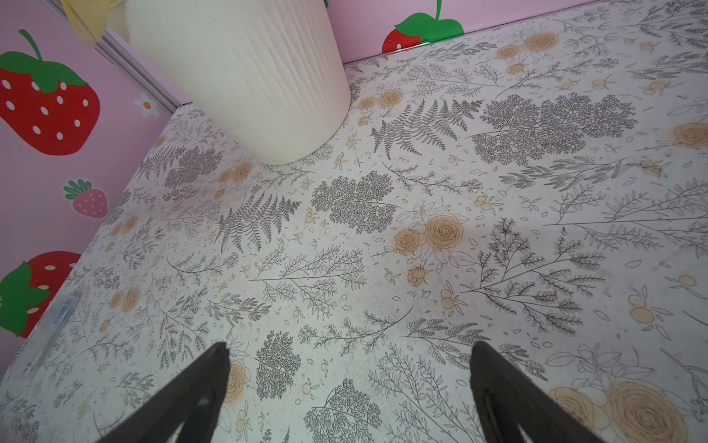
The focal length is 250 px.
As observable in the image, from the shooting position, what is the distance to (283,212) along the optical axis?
0.38 m

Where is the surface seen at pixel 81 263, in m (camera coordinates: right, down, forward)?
(-0.558, 0.094, 0.516)

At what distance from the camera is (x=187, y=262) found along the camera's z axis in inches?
15.81

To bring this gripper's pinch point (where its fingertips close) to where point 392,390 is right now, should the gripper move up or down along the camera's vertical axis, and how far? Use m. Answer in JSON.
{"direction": "down", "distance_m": 0.098}

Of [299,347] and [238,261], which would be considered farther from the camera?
[238,261]

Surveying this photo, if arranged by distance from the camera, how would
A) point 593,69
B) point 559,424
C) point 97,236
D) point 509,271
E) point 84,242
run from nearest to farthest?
1. point 559,424
2. point 509,271
3. point 593,69
4. point 97,236
5. point 84,242

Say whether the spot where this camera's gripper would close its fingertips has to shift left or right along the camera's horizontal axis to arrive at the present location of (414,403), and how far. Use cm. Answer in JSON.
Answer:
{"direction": "right", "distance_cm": 5.8}

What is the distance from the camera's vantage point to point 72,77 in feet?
1.84

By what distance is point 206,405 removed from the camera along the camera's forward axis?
0.08 metres

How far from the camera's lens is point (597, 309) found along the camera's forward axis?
0.20m

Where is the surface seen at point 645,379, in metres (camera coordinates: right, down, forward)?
(0.209, 0.109, 0.176)

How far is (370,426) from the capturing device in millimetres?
220

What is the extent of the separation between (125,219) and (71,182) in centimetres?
17.2

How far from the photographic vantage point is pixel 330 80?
36.5 centimetres

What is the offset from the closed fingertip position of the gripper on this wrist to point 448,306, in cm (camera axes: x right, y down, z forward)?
(9.7, 3.2, 14.6)

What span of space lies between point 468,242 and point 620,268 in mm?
116

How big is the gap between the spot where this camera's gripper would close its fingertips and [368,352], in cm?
17.2

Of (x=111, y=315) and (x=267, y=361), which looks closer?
(x=267, y=361)

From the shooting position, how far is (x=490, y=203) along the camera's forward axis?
0.887 ft

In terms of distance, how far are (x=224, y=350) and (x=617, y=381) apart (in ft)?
0.87

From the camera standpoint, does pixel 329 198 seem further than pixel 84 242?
No

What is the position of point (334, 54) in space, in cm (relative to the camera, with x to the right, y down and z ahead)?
(-2.3, -22.3, 36.7)

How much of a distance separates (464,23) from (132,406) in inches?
28.66

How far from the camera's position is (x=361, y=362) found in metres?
0.24

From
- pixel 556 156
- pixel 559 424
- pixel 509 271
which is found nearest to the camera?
pixel 559 424

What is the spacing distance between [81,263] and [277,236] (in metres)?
0.48

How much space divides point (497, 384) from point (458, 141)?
11.61 inches
